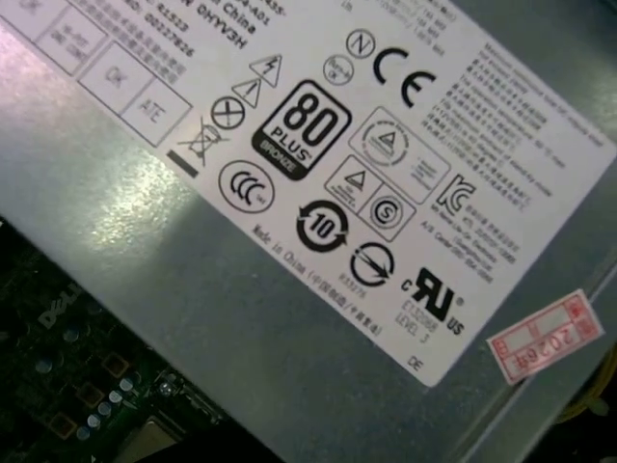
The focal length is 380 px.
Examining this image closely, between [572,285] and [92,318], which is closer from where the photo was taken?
[572,285]

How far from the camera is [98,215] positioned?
0.161 ft

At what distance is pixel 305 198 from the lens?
0.05 metres

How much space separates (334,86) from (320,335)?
33 millimetres

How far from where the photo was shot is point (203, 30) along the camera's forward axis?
0.166 feet

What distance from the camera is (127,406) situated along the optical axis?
0.601ft

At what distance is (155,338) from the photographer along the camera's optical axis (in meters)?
0.05

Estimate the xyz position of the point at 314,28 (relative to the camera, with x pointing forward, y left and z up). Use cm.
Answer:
(5.1, -0.1, 2.8)

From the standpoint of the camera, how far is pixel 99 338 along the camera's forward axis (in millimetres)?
186

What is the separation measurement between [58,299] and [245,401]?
0.18 metres

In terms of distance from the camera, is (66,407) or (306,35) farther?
(66,407)

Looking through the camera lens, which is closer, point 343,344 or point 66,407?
point 343,344

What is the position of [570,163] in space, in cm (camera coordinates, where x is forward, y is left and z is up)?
(5.2, -3.6, 1.0)

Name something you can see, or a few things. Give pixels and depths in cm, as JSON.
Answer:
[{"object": "power supply", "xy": [289, 242], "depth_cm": 5.0}]

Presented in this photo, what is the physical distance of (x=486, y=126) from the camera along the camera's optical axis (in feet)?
0.17

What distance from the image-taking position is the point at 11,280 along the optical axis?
185 millimetres

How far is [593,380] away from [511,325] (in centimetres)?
10.7

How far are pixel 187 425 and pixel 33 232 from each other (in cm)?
16.4
